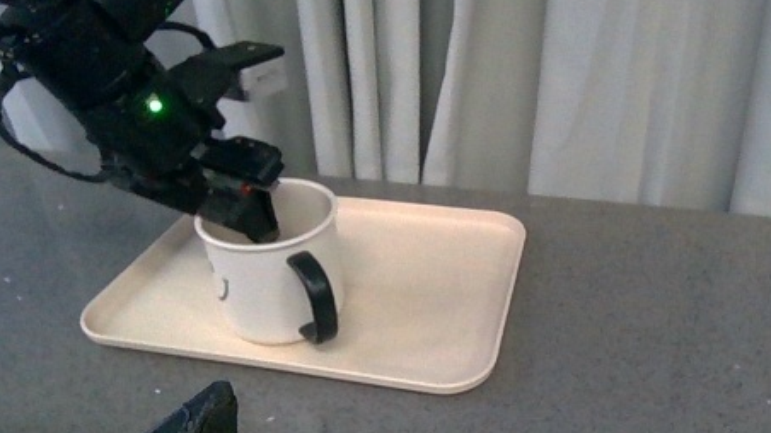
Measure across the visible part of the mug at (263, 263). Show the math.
True size: about 8.3 cm
Opposite edges: (212, 268), (339, 258)
Apparent size = sqrt((339 - 212)^2 + (268 - 258)^2) = 127 px
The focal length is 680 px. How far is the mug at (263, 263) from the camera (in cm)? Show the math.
Depth = focal length * true size / apparent size = 680 * 8.3 / 127 = 44.4 cm
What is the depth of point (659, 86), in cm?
59.4
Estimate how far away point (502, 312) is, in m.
0.500
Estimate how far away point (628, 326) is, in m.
0.500
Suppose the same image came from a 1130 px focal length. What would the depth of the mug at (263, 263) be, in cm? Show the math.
Depth = focal length * true size / apparent size = 1130 * 8.3 / 127 = 73.9 cm
